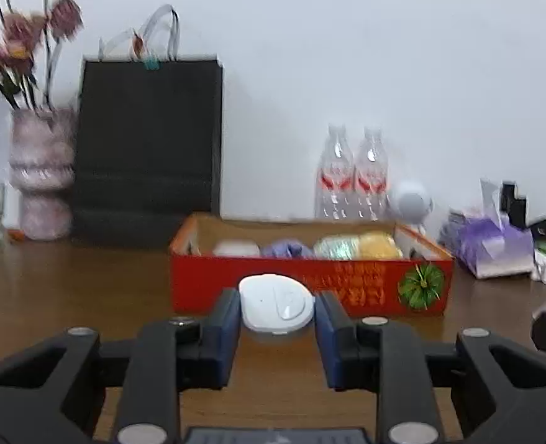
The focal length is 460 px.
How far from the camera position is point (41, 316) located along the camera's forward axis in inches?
18.17

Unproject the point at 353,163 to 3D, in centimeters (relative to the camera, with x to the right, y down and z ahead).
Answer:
(14.6, -10.4, 82.4)

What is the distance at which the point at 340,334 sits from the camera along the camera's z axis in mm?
104

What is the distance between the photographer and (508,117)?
0.849m

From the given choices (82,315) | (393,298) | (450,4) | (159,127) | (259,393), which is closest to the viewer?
(259,393)

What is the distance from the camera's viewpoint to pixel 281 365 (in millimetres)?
405

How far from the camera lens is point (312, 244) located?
729mm

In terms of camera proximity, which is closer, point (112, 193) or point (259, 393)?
point (259, 393)

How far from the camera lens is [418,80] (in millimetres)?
836

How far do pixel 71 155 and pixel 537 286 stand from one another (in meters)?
0.809

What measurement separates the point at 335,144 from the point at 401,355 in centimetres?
76.2

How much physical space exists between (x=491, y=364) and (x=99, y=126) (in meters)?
0.770

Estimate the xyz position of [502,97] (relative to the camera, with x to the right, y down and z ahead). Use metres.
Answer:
(0.471, -0.248, 0.841)

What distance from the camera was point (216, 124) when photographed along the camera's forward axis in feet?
2.426

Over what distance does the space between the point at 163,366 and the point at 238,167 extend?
79.9 centimetres

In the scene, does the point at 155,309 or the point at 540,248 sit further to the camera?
the point at 540,248

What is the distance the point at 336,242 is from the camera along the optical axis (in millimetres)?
627

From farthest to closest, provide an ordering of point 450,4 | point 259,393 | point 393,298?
point 450,4 > point 393,298 > point 259,393

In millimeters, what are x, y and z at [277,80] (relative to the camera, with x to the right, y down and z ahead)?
(9, -263, 838)

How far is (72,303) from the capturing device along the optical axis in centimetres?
51.2

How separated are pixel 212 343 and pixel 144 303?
45.8 cm

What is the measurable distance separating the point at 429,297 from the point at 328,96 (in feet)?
1.521

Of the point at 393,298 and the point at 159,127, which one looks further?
the point at 159,127
